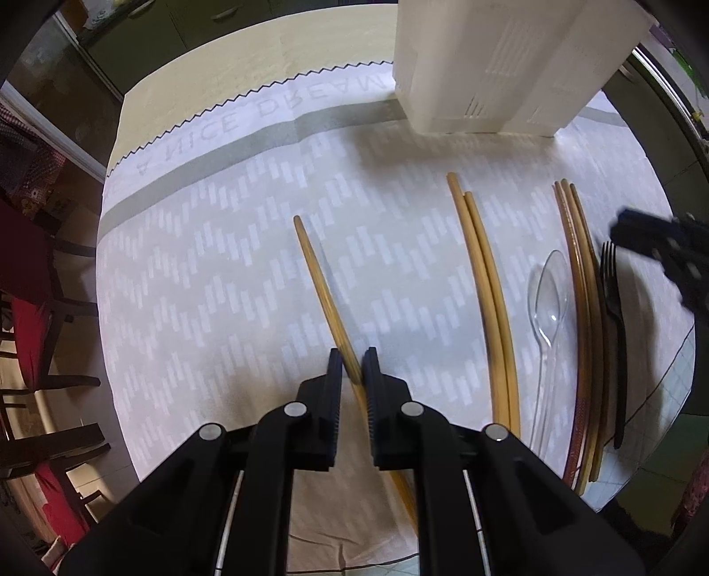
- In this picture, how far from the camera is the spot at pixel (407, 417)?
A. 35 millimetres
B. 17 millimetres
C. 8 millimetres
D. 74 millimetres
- D
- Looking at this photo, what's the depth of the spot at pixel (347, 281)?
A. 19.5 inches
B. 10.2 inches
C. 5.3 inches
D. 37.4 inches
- C
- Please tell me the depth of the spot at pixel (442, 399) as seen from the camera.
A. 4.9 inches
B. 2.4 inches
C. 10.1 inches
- A
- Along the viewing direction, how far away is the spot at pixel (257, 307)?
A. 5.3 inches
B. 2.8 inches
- A
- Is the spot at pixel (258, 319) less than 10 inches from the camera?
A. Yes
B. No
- A
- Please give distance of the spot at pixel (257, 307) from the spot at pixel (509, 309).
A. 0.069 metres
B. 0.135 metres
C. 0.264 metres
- B
